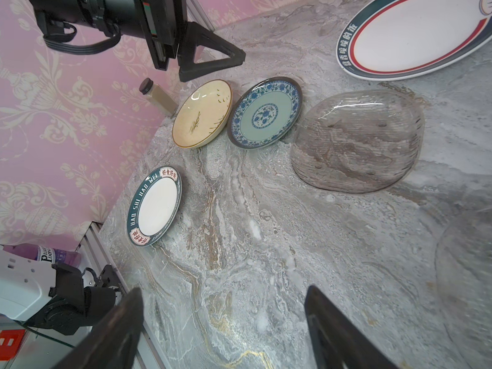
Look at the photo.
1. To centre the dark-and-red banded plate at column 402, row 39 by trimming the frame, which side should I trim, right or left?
left
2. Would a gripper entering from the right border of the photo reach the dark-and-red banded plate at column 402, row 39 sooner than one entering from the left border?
yes
